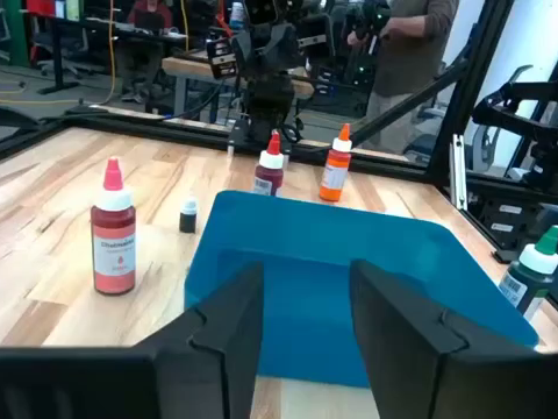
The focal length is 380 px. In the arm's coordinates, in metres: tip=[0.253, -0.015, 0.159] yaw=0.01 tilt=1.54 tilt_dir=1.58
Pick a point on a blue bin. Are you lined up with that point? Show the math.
Blue bin: pixel (302, 236)
Spot straight below the gripper: below the picture
Gap right in the picture ≈ 0.039 m
Gap up in the picture ≈ 0.289 m
Picture right, in the arm's axes = (cos(yaw), sin(yaw)) = (cos(0.01), sin(0.01)) = (1.000, 0.010)
Picture up, in the arm's axes = (-sin(yaw), cos(yaw)) = (-0.010, 1.000)
Move = gap right * picture right + gap up * picture up = 0.039 * (1.000, 0.010) + 0.289 * (-0.010, 1.000) = (0.036, 0.289) m
Target = tip + move = (0.253, -0.015) + (0.036, 0.289) = (0.289, 0.274) m
Length of the move = sqrt(0.036^2 + 0.289^2) = 0.291 m
Lined up (within 0.02 m)? 0.291 >= 0.02, so no
